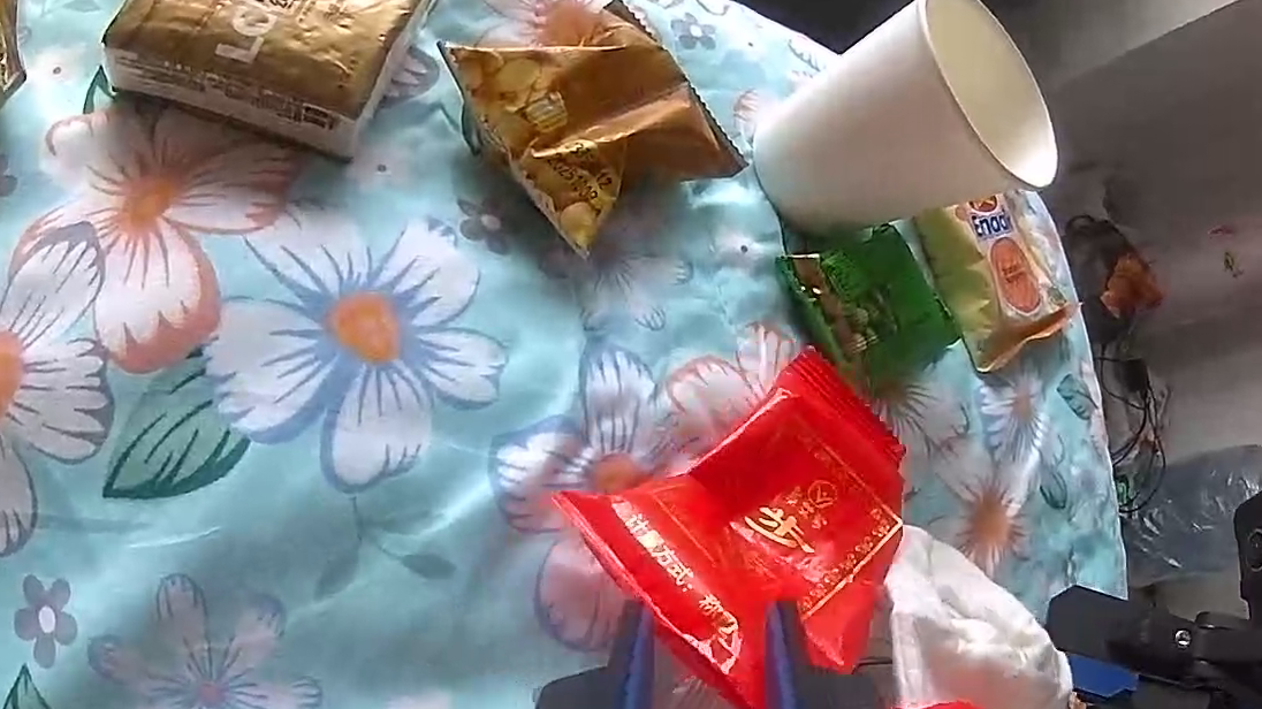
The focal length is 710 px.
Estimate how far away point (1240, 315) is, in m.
1.255
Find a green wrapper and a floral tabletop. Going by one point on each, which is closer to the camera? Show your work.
Green wrapper: pixel (865, 299), depth ~ 21.8 cm
Floral tabletop: pixel (167, 432), depth ~ 10.9 cm
Comparison: 10.9 < 21.8
Closer to the camera: floral tabletop
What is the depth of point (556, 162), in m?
0.160
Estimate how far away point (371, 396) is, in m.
0.136
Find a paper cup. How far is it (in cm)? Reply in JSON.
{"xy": [911, 109], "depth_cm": 16.9}
